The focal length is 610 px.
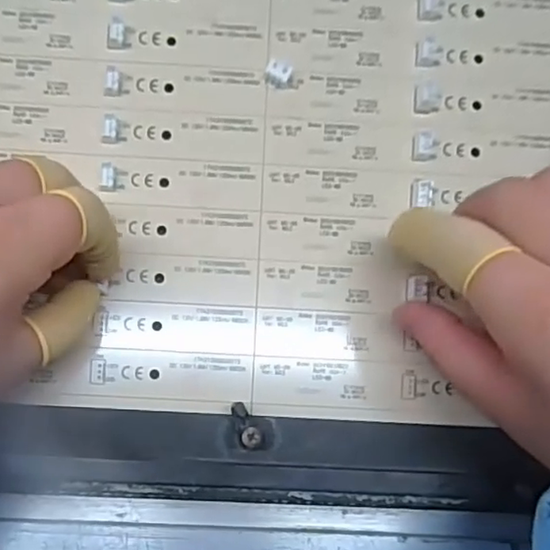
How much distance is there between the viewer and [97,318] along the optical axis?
9.87 inches

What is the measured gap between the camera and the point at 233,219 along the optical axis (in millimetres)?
269

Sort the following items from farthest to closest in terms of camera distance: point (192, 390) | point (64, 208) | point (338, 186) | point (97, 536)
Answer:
point (338, 186) → point (192, 390) → point (97, 536) → point (64, 208)

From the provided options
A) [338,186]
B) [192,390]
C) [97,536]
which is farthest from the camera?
[338,186]

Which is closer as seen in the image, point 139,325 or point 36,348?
point 36,348

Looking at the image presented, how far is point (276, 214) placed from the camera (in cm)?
27.2

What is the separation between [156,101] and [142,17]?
3.6 cm

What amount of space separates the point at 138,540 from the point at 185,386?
6.6 cm

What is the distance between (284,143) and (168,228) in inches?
2.40

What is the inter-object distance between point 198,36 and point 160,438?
0.561ft

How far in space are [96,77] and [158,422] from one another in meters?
0.147

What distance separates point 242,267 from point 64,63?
11.4 centimetres

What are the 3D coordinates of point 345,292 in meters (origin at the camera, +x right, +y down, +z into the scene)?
(0.028, 0.010, 0.269)

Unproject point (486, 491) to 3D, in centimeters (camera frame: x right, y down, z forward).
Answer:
(8.7, 9.1, 25.5)

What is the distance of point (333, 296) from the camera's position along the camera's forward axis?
26.8 cm

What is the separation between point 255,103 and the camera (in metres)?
0.280

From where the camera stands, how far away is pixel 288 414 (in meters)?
0.255

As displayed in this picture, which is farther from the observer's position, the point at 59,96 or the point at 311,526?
the point at 59,96

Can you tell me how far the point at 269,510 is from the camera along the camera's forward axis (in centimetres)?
23.8

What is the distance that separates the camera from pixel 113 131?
266 millimetres

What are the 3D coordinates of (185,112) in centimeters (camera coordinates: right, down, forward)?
(-4.0, -6.5, 27.5)

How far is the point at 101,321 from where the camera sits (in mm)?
251

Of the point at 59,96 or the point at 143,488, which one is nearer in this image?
the point at 143,488
